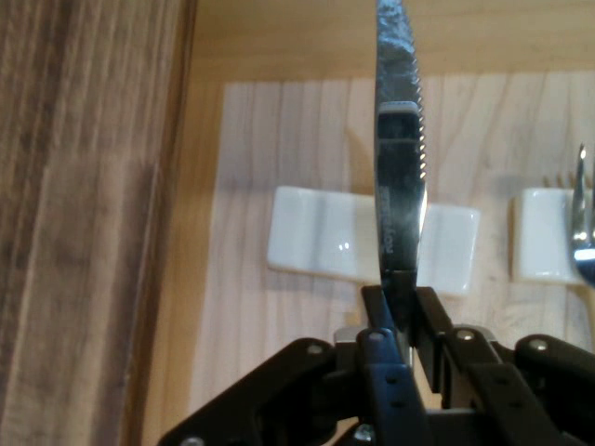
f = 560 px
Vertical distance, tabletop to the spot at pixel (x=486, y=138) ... 0.0 cm
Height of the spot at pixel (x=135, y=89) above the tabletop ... 10.5 cm
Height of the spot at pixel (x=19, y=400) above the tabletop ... 10.6 cm
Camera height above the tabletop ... 29.5 cm
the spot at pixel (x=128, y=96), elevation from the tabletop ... 10.5 cm
